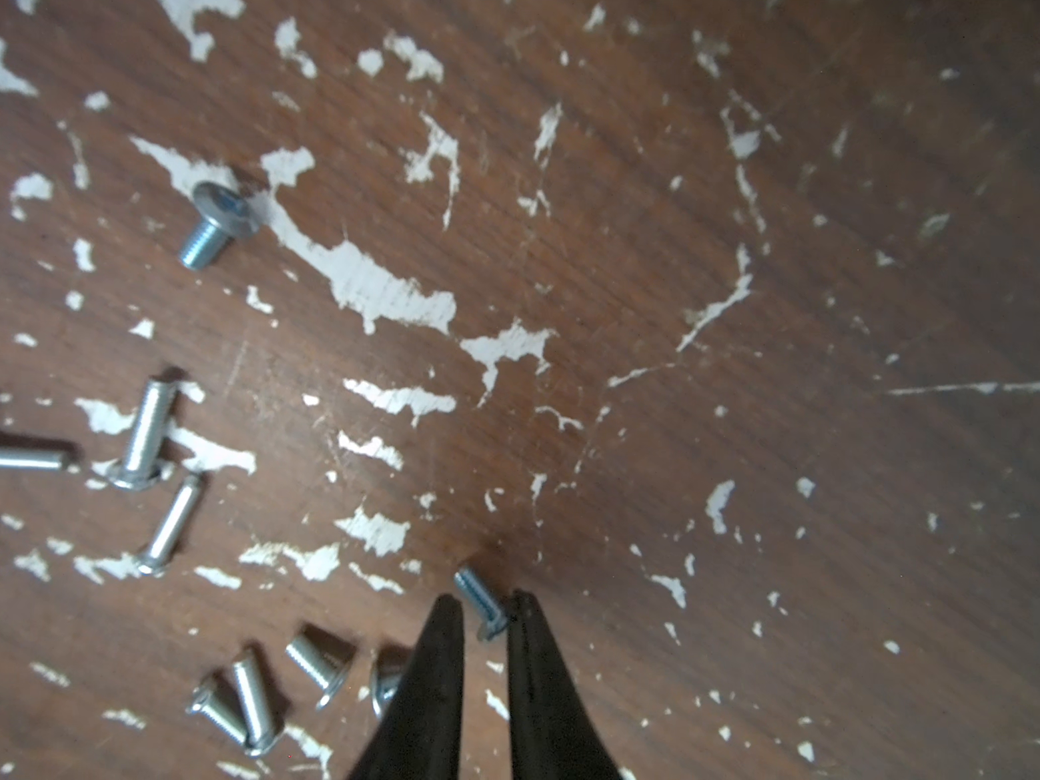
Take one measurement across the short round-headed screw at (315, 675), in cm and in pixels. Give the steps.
True size ≈ 1.3 cm
Edge pixels: (293, 660), (337, 690)
Apparent size = sqrt((337 - 293)^2 + (690 - 660)^2) = 53 px
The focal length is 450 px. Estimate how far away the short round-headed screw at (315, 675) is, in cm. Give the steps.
Distance = focal length * true size / apparent size = 450 * 1.3 / 53 = 11.0 cm
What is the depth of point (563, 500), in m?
0.102
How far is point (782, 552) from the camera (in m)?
0.104
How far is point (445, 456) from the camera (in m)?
0.100
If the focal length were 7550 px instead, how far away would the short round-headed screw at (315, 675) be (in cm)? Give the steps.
Distance = focal length * true size / apparent size = 7550 * 1.3 / 53 = 185.2 cm
